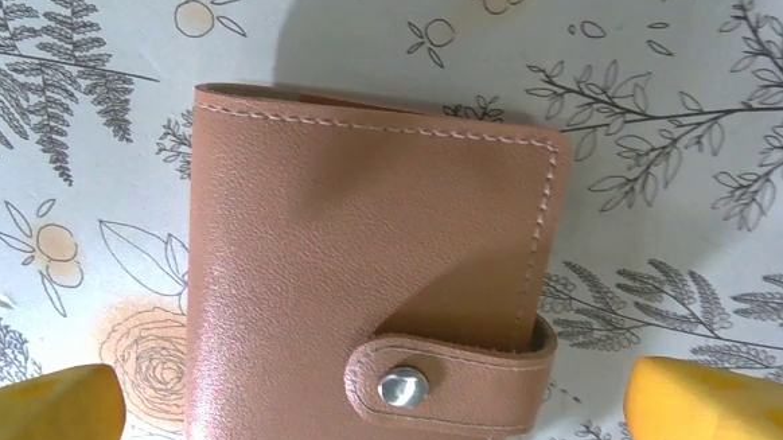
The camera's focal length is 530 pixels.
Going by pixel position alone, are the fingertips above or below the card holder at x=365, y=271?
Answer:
below
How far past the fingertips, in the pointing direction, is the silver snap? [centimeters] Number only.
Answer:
0.7
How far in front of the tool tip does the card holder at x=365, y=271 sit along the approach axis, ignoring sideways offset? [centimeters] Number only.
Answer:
1.6
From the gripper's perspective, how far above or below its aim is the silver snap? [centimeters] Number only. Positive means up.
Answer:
-0.7
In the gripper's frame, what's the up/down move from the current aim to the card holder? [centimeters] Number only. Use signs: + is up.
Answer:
+1.4
